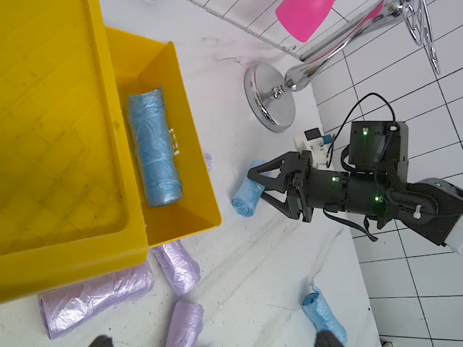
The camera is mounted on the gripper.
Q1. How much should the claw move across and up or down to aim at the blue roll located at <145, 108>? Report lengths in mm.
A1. 61 mm left, then 5 mm up

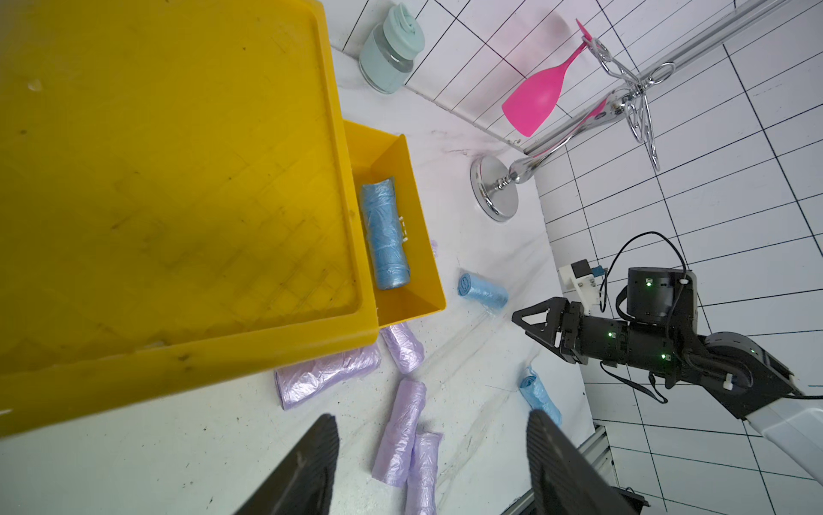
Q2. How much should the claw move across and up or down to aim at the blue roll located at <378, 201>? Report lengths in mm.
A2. 50 mm left, then 1 mm up

